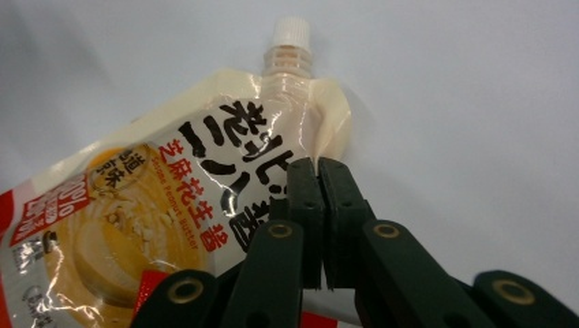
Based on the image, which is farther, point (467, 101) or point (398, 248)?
point (467, 101)

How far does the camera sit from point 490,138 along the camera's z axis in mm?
121

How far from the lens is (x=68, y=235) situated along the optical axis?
0.334ft

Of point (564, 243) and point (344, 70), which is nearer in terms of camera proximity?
point (564, 243)

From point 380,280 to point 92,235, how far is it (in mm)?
96

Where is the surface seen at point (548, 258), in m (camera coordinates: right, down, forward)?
(0.092, 0.034, 0.104)

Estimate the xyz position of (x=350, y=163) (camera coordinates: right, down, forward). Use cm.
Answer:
(2.5, 0.0, 12.0)

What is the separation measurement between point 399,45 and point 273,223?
114 millimetres

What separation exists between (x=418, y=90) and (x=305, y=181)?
79mm

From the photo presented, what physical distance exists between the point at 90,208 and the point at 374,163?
0.109 meters

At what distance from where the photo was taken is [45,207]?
11.0 centimetres

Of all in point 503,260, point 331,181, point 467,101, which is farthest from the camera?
point 467,101

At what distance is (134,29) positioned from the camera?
15.9 centimetres

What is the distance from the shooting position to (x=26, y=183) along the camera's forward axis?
123 mm

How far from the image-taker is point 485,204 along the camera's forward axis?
0.368ft

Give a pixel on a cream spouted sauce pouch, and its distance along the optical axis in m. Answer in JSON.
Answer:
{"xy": [170, 205], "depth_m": 0.105}

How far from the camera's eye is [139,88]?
0.145 metres

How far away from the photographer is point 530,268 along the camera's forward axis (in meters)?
0.103
